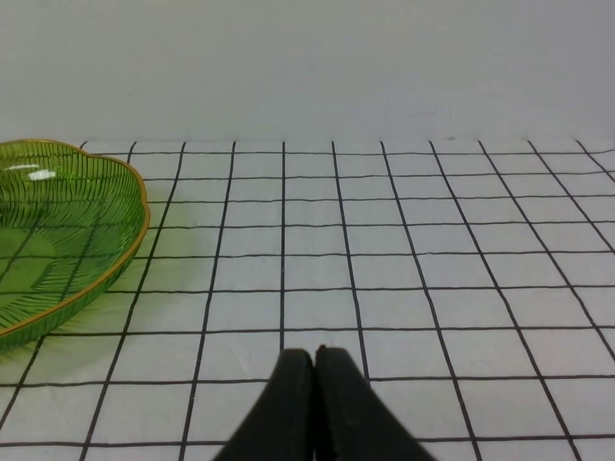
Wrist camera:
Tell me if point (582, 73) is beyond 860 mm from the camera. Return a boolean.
False
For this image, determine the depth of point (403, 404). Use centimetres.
31.5 cm.
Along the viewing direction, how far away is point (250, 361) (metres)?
0.340 m.
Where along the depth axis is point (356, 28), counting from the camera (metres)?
0.530 m.
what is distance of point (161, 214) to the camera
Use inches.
18.9 in.
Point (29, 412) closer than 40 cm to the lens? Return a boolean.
True
